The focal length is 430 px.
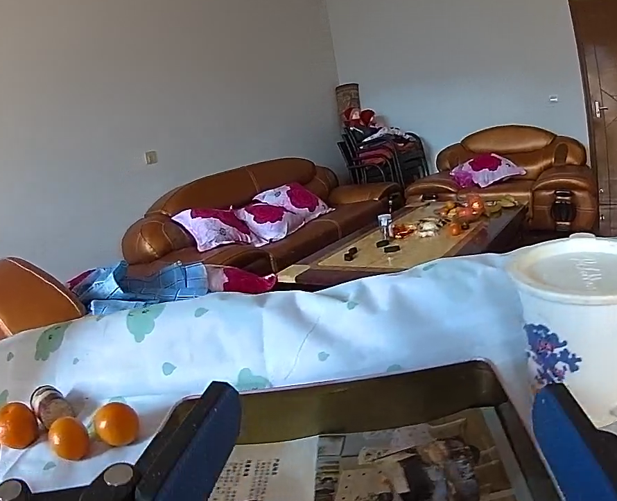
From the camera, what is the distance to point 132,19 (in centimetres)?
262.8

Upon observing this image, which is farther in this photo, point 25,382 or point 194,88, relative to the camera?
point 194,88

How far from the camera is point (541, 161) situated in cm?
311.4

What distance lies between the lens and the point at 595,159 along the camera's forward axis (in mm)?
3325

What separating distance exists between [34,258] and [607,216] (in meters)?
4.373

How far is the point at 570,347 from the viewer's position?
0.185m

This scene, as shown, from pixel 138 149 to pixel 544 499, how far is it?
10.004 ft

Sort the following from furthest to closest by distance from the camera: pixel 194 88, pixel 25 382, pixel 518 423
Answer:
pixel 194 88, pixel 25 382, pixel 518 423

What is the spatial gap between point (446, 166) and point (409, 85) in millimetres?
1095

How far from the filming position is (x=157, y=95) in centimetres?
287.7

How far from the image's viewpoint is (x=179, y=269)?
5.303 ft

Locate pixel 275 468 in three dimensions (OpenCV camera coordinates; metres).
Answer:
(-0.025, 0.133, 0.238)

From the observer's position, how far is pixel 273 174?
11.225 ft

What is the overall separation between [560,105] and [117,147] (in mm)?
3773

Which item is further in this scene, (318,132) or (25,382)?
(318,132)

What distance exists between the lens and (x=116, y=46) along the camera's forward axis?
256.1 cm

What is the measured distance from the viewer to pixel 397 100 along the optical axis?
4282mm

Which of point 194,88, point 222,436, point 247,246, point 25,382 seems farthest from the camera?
point 194,88

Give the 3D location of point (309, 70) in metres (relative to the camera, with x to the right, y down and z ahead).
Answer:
(-0.044, -1.893, 4.217)

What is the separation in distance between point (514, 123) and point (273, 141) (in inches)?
90.73

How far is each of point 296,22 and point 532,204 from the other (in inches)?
118.80

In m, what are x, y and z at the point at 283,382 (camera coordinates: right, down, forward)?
(-0.021, 0.102, 0.321)

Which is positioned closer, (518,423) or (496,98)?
(518,423)
